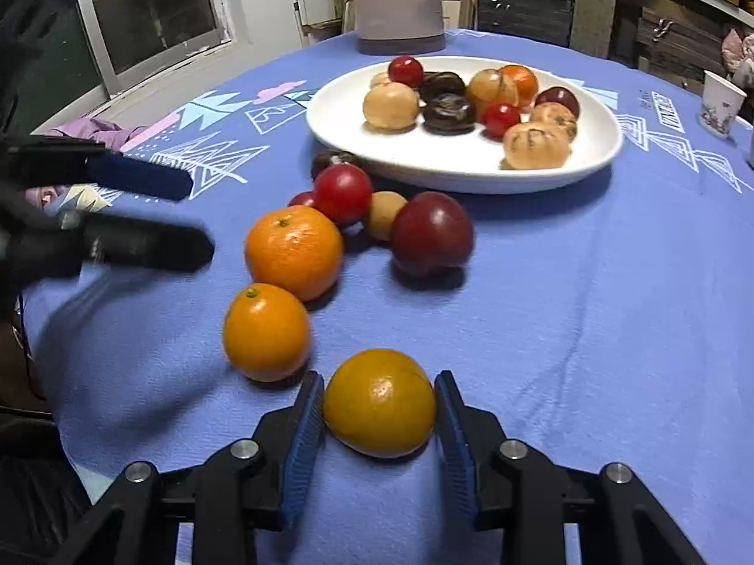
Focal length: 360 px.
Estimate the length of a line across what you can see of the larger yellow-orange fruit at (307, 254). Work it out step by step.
Real size ~ 4.6 cm
Edges: (250, 230), (340, 268)
Apparent size = sqrt((340 - 250)**2 + (268 - 230)**2) = 98 px
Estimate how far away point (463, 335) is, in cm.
15.3
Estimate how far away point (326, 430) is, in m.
0.13
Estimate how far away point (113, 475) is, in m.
0.11
